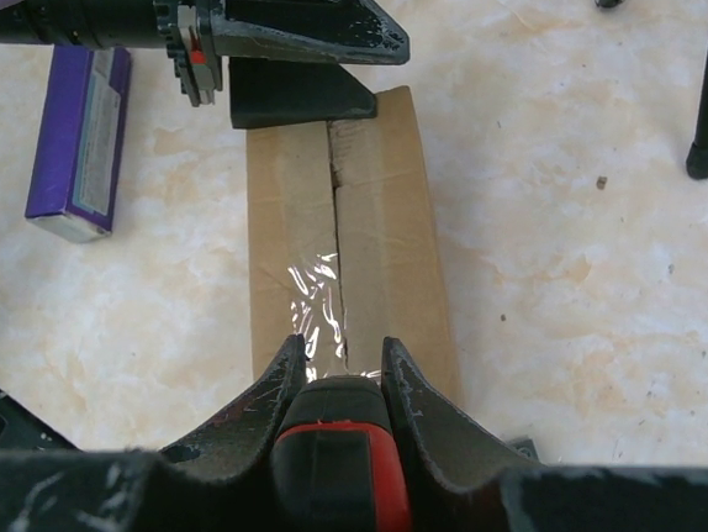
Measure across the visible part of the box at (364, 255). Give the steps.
Actual size ~ 9.7 cm
Edge pixels: (249, 275), (435, 244)
Apparent size = sqrt((435 - 249)**2 + (275 - 244)**2) = 189 px
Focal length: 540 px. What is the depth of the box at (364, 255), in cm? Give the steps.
Depth = focal length * actual size / apparent size = 540 * 9.7 / 189 = 27.7 cm
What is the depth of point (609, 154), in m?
0.38
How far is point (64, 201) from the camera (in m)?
0.40
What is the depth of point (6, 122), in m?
0.51
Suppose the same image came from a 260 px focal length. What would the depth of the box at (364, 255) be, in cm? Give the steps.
Depth = focal length * actual size / apparent size = 260 * 9.7 / 189 = 13.3 cm
